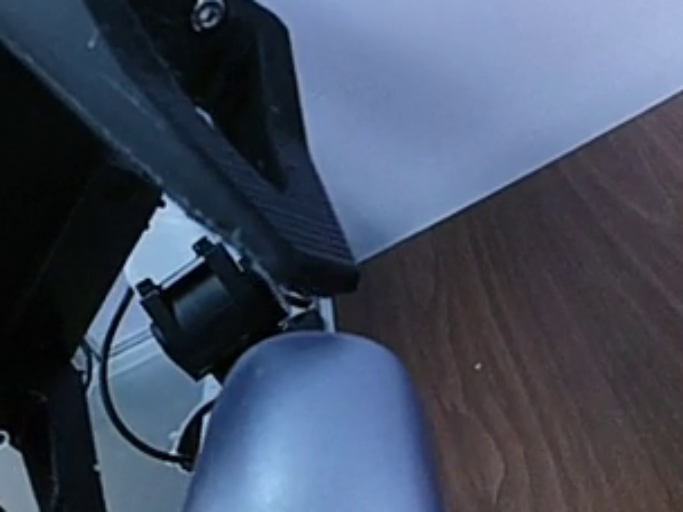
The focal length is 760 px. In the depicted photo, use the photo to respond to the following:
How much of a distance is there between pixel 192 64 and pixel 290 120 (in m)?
0.027

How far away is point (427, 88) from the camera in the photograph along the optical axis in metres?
0.673

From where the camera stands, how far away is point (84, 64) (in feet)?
0.307

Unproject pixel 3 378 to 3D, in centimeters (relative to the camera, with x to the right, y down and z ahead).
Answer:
(-7.3, 2.7, 15.2)

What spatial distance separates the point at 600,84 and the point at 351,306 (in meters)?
0.315

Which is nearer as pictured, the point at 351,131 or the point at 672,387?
the point at 672,387

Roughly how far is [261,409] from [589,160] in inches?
23.96

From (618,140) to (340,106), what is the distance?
250 millimetres

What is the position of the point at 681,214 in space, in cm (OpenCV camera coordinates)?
(24.7, -2.8, 51.7)

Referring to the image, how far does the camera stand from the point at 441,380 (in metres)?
0.518

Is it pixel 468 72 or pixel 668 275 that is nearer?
pixel 668 275

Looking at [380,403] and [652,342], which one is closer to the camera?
[380,403]

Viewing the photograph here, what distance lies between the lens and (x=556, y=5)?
0.645 metres

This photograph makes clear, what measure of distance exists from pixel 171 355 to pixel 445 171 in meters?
0.338

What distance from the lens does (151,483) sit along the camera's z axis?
583 mm

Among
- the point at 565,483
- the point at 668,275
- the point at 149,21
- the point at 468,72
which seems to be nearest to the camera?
the point at 149,21

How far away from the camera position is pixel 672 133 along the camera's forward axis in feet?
1.955

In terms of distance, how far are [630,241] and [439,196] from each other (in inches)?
9.28

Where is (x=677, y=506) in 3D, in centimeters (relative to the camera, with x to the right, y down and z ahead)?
(17.1, 12.8, 34.9)

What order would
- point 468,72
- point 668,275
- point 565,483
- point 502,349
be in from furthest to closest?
point 468,72
point 502,349
point 668,275
point 565,483

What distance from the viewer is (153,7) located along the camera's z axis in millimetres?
127

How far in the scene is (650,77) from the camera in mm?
684

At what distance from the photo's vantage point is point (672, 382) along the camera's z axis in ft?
1.346
